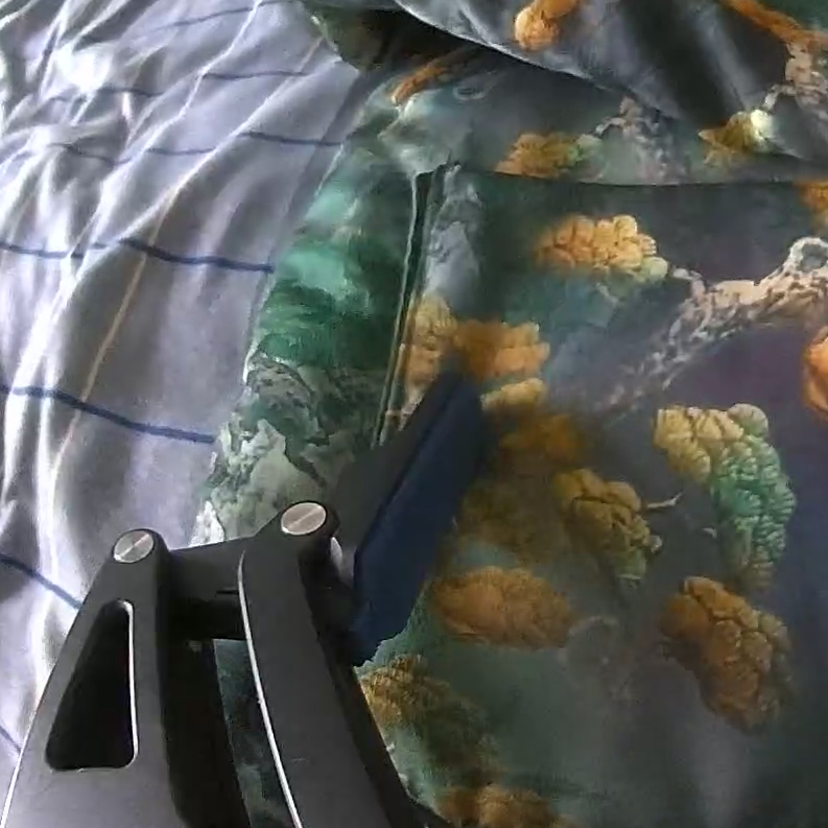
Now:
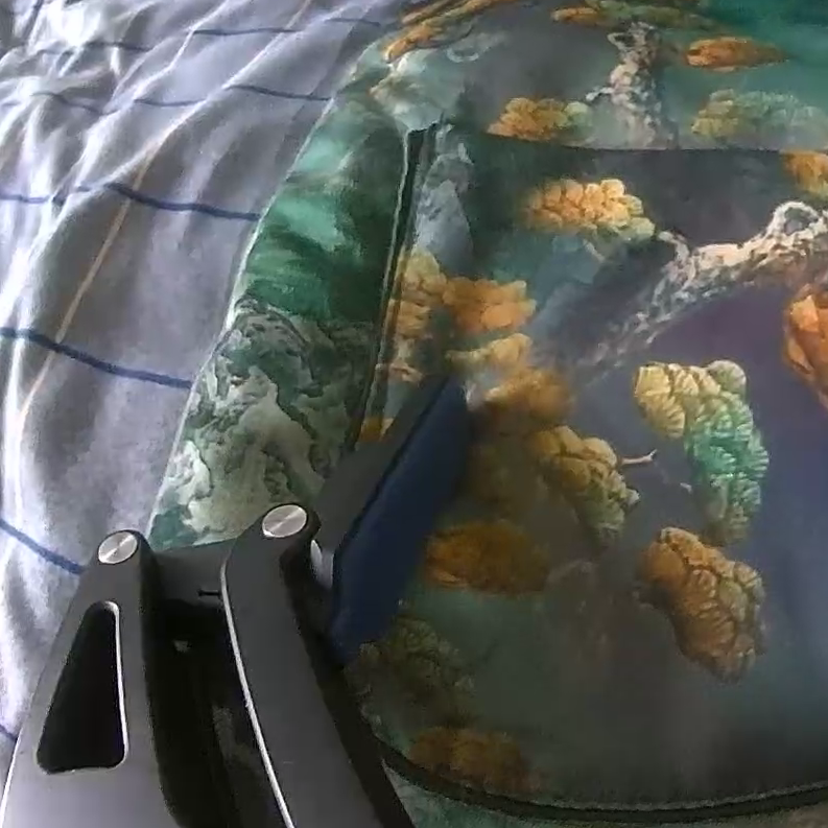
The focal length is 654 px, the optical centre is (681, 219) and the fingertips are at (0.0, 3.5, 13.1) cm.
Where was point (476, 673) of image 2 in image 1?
[498, 729]
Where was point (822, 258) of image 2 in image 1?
out of view
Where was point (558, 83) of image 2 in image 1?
[566, 116]
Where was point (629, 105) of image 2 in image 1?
[639, 138]
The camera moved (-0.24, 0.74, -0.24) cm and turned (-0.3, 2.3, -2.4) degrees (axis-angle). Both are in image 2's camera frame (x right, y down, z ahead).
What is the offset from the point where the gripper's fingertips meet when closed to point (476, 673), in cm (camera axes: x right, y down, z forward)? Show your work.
Match in image 1: (498, 729)
Lens distortion: too large to triangulate
Depth by eye ~ 6.8 cm
Right of the camera ~ -2.7 cm
Down from the camera ~ 6.1 cm
Offset = (right, down, depth) - fingertips = (-2.7, 6.1, 6.8) - (0.0, 3.5, 13.1) = (-2.7, 2.6, -6.3) cm
Is that point where the fingertips would close? no
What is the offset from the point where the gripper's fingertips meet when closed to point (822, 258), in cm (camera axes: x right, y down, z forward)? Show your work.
Match in image 1: out of view, so can't triangulate
Depth by eye ~ 13.2 cm
Right of the camera = (x - centre x) * depth / focal length = (822 - 681) * 13.2 / 654 = 2.8 cm
Down from the camera = (y - centre y) * depth / focal length = (258 - 219) * 13.2 / 654 = 0.8 cm
Offset = (right, down, depth) - fingertips = (2.8, 0.8, 13.2) - (0.0, 3.5, 13.1) = (2.8, -2.7, 0.1) cm
Is that point where the fingertips would close? no
